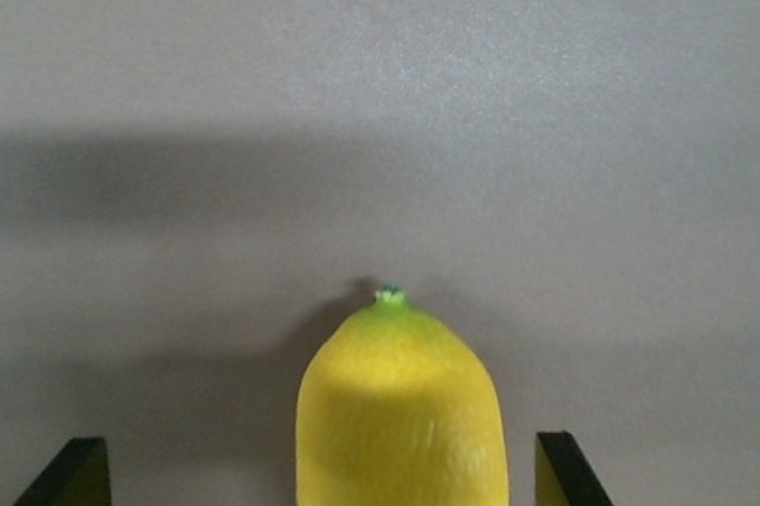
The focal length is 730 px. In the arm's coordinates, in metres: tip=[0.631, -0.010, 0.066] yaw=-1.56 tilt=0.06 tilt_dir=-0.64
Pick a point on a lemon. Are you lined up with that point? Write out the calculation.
Lemon: pixel (401, 467)
Spot straight below the gripper: (325, 400)
Error right in the image ≈ 0.019 m
Error up in the image ≈ -0.012 m
Image right, in the arm's axes = (cos(yaw), sin(yaw)) = (cos(-1.56), sin(-1.56)) = (0.011, -1.000)
Image up, in the arm's axes = (-sin(yaw), cos(yaw)) = (1.000, 0.011)
Move = error right × image right + error up × image up = 0.019 × (0.011, -1.000) + (-0.012) × (1.000, 0.011) = (-0.012, -0.019) m
New position = tip + move = (0.631, -0.010) + (-0.012, -0.019) = (0.619, -0.029) m
Length of the move = √((-0.012)² + (-0.019)²) = 0.022 m
Lined up (within 0.02 m)? 0.022 ≥ 0.02, so no
